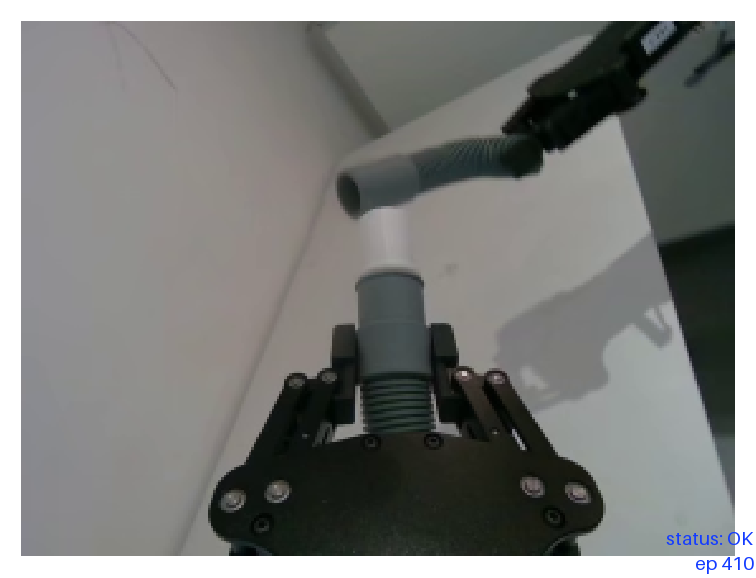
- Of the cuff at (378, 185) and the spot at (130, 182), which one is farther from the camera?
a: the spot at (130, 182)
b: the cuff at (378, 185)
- a
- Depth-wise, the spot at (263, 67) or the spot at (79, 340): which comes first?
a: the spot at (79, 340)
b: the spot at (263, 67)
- a
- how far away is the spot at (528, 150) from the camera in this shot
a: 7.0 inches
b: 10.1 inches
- b
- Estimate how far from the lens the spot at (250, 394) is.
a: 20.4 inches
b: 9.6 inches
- a
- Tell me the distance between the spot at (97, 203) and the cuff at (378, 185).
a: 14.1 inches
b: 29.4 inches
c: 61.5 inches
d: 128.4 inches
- a
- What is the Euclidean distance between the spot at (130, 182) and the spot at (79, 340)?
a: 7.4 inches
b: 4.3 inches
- a
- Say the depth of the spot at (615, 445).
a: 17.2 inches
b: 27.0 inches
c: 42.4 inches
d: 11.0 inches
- d
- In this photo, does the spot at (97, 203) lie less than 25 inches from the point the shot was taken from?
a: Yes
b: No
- a
